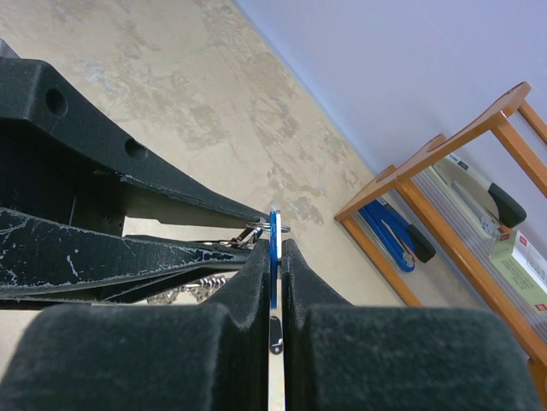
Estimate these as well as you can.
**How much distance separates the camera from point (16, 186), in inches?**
4.0

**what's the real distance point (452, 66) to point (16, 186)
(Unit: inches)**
23.4

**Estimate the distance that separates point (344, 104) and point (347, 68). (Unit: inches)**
2.7

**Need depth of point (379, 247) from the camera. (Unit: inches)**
23.2

